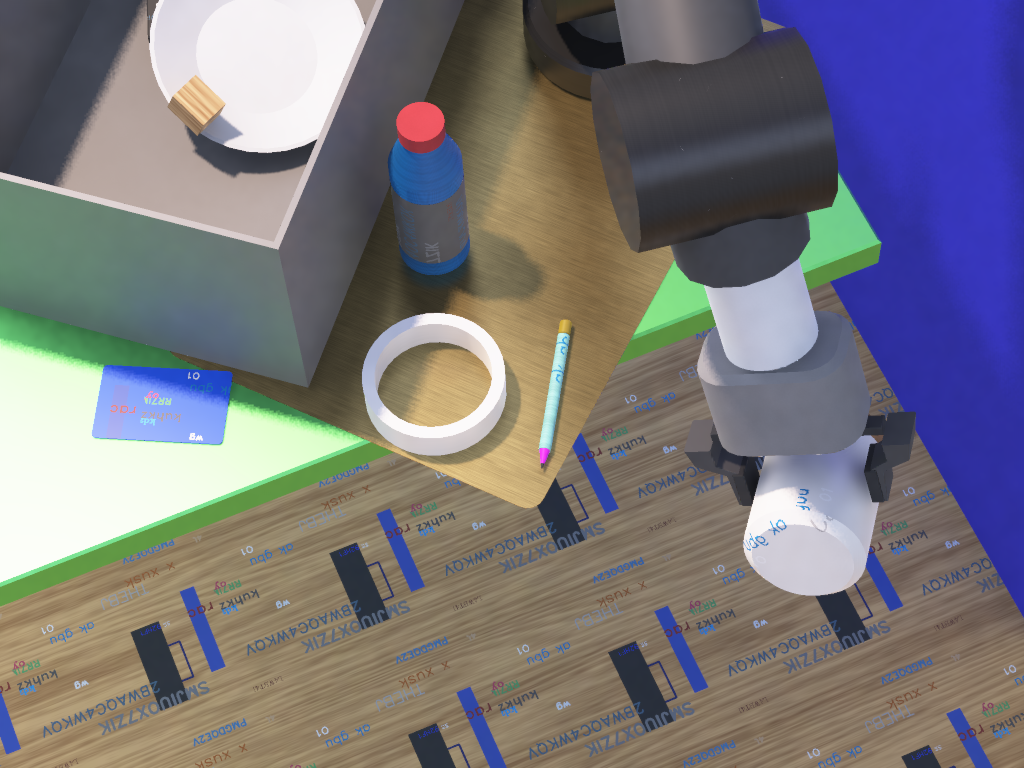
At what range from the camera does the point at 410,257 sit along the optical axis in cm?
168.6

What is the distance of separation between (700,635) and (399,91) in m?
0.980

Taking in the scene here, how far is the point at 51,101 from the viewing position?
5.814ft

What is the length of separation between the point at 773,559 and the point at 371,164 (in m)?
0.408

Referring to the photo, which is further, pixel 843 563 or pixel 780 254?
pixel 843 563

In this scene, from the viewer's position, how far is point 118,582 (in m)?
2.576

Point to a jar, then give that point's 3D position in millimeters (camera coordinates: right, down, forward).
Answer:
(812, 520), at (169, 77, 1424)

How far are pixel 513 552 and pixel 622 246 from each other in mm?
917

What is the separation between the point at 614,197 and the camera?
134.6cm

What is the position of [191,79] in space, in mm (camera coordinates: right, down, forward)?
(-215, -204, 1700)

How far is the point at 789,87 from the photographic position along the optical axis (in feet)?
4.186

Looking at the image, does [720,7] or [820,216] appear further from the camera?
[820,216]

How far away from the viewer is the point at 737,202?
1.289 metres

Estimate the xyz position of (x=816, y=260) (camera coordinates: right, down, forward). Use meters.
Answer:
(0.203, -0.082, 1.692)

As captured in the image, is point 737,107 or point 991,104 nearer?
point 737,107

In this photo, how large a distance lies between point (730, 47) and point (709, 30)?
14 mm

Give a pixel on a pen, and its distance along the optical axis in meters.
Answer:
[554, 390], 1.641 meters

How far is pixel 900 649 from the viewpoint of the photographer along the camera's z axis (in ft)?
8.237

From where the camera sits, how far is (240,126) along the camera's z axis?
1732 mm
